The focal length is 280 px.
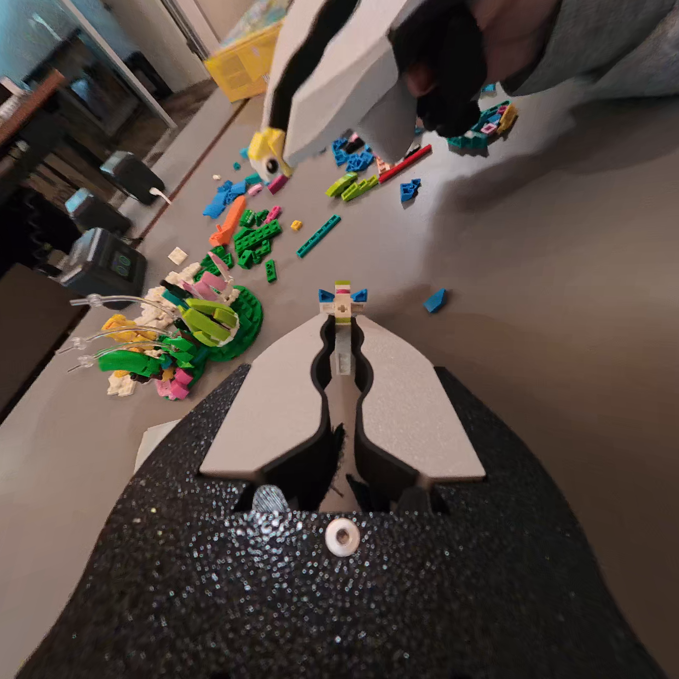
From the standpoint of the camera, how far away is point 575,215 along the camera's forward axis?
0.159 m

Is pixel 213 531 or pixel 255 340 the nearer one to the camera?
pixel 213 531

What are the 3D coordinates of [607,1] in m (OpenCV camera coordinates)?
(0.123, -0.156, 0.131)

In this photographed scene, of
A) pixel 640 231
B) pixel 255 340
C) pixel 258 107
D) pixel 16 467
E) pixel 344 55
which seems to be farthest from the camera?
pixel 258 107

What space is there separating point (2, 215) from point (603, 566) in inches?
73.29

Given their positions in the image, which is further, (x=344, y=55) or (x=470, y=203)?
(x=470, y=203)

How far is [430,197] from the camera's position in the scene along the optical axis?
211 millimetres

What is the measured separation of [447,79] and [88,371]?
39.9 centimetres

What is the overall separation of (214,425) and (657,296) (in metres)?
0.187

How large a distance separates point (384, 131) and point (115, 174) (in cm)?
46.4

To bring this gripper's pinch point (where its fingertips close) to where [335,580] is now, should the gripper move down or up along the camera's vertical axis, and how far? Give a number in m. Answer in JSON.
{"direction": "down", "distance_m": 0.047}

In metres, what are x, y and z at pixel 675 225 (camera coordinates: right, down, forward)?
(0.161, -0.054, 0.136)

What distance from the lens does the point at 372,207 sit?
23.3 centimetres

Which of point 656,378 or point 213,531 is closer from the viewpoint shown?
point 213,531

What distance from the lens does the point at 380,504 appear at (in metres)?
0.138

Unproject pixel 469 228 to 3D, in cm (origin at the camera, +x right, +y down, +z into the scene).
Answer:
(8.4, -7.2, 18.5)

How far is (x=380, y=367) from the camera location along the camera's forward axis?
0.095 metres

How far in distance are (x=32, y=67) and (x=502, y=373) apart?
4.278m

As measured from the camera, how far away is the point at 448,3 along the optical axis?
9.7 centimetres

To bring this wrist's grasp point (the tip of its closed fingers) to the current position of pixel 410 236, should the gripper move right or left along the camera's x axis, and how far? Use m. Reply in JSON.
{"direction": "right", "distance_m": 0.050}

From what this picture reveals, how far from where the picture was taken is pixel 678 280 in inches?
4.98

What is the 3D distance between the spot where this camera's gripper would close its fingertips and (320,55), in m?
0.118

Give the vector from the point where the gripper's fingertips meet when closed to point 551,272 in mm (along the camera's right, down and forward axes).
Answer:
(112, -26, 8)

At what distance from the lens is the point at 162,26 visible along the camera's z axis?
3208 millimetres

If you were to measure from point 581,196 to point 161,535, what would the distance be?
0.770 feet

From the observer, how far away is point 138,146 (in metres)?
3.510

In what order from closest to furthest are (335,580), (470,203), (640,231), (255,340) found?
(335,580), (640,231), (470,203), (255,340)
